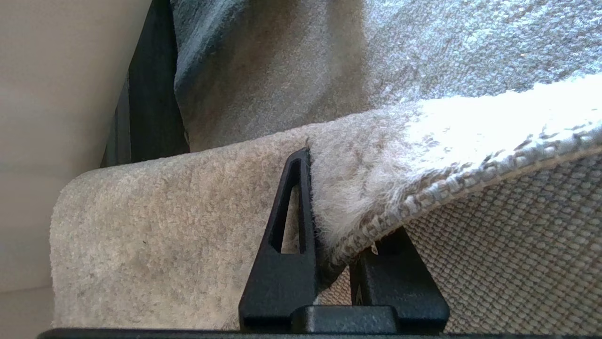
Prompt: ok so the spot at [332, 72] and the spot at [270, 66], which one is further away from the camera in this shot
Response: The spot at [270, 66].

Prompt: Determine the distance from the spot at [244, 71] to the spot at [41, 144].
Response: About 224 mm.

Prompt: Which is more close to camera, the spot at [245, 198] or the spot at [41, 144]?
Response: The spot at [245, 198].

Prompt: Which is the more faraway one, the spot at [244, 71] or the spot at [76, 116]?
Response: The spot at [244, 71].

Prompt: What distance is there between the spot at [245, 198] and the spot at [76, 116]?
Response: About 194 mm.

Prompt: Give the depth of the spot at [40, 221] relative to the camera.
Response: About 374 mm.

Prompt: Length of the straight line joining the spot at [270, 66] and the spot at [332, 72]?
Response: About 103 mm.

